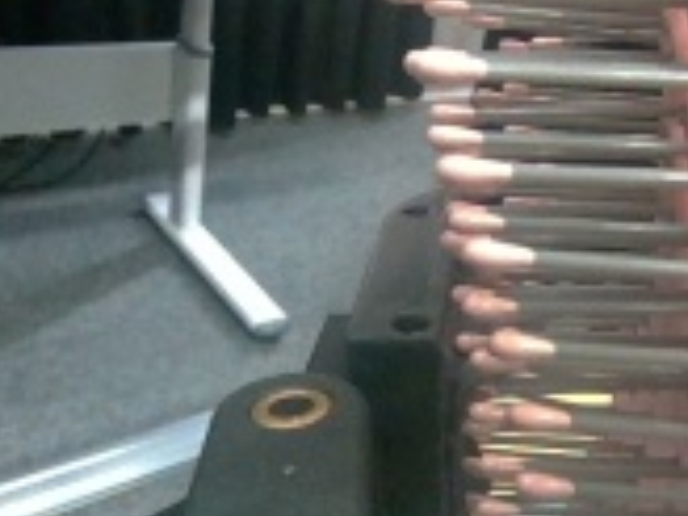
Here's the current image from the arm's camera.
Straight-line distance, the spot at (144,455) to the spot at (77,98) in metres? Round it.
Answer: It comes to 0.7 m.
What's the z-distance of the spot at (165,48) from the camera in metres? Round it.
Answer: About 1.7 m.
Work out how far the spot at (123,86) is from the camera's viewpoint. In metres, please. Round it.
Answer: About 1.7 m.
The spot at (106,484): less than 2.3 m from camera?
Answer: yes
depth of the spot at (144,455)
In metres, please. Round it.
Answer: It's roughly 1.4 m from the lens.
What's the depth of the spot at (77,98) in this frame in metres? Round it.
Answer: It's 1.7 m away.
